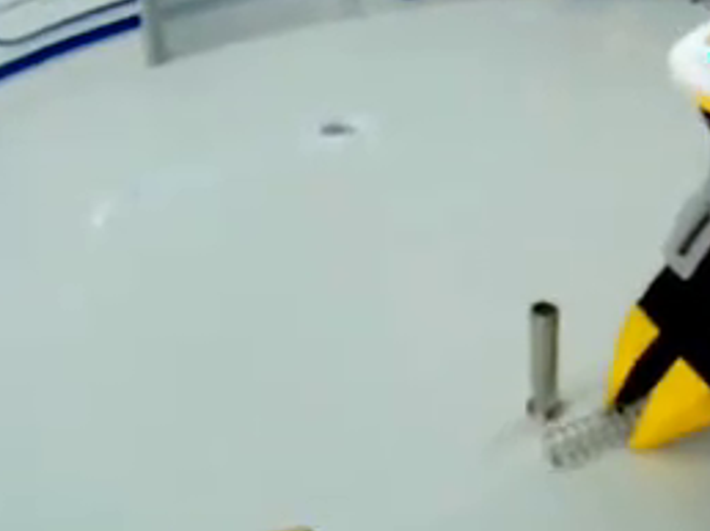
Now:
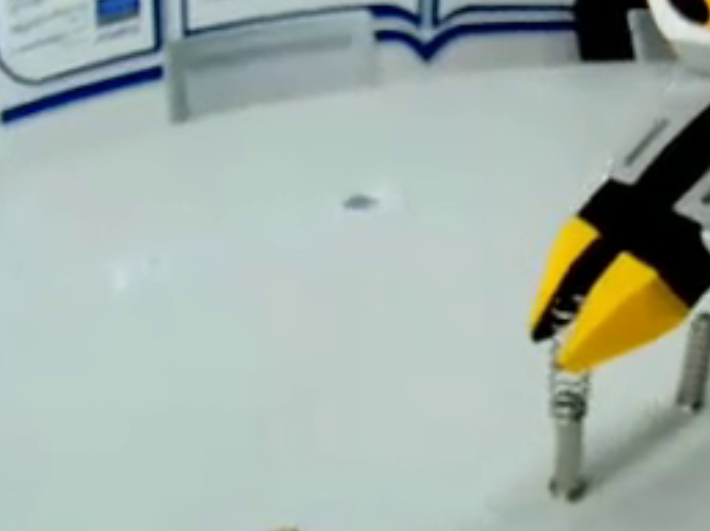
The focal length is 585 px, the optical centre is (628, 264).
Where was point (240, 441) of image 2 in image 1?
[223, 381]
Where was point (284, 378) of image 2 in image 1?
[266, 314]
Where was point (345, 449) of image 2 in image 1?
[328, 384]
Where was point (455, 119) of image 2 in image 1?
[438, 50]
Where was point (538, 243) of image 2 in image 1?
[522, 169]
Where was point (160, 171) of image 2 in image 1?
[140, 118]
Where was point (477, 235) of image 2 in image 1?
[460, 162]
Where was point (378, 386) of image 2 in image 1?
[361, 318]
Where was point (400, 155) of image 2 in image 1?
[382, 86]
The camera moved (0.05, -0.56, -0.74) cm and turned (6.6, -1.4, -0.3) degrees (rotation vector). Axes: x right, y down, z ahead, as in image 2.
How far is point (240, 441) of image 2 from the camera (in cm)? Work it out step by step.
In image 1: (223, 381)
Lens distortion: too large to triangulate
Depth ≈ 24.6 cm
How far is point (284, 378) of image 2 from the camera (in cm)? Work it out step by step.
In image 1: (266, 314)
Lens distortion: too large to triangulate
Depth ≈ 29.6 cm
